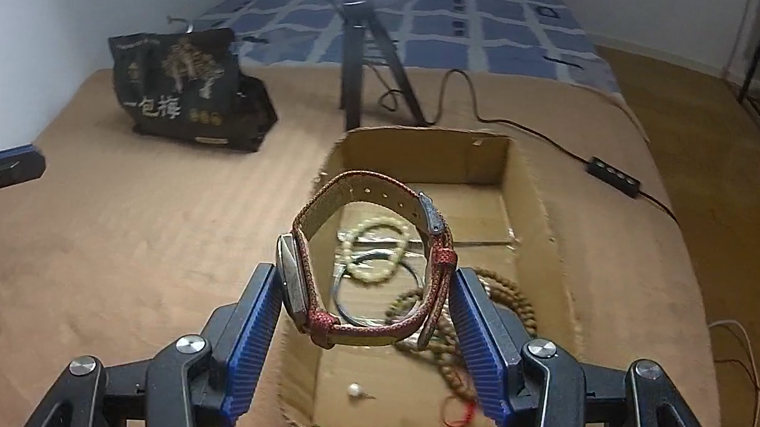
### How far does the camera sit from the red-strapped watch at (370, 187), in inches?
5.2 inches.

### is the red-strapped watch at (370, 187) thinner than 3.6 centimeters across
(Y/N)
N.

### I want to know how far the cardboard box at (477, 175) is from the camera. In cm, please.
36.8 centimeters.

